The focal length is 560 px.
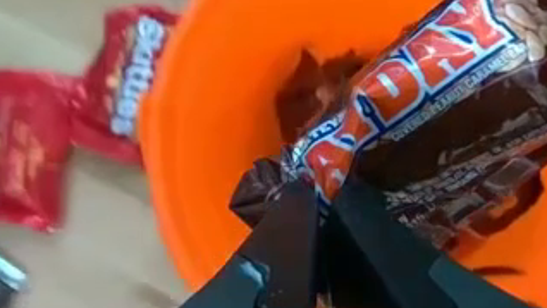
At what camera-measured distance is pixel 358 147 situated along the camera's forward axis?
10.5cm

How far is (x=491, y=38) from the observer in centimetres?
10.0

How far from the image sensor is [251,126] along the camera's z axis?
20.8 centimetres

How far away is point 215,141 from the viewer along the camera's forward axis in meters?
0.18

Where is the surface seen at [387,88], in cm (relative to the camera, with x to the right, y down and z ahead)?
(2.1, -1.2, 10.3)

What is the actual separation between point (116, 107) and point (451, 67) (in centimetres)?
20.1

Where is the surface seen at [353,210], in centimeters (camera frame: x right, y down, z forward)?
(1.3, 0.9, 9.1)

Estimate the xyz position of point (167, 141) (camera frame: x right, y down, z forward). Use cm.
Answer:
(-3.0, -0.4, 16.0)

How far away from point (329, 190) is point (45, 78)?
0.23m

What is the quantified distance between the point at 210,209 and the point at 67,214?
0.449 ft

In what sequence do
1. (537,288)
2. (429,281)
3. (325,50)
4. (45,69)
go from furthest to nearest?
1. (45,69)
2. (325,50)
3. (537,288)
4. (429,281)

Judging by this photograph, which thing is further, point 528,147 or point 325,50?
point 325,50

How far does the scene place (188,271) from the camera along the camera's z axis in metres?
0.15

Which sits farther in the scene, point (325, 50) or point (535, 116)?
point (325, 50)

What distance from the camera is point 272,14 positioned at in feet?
0.60

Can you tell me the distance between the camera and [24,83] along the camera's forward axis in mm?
284

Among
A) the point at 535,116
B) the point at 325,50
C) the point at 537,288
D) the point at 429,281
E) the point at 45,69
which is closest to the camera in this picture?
the point at 429,281

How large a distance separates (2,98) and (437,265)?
0.27 meters

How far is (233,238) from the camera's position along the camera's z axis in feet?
0.59

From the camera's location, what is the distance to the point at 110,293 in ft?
0.91

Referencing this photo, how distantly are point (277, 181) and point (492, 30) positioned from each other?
49 mm

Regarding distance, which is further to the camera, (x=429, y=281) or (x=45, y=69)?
(x=45, y=69)

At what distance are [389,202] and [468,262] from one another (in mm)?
140
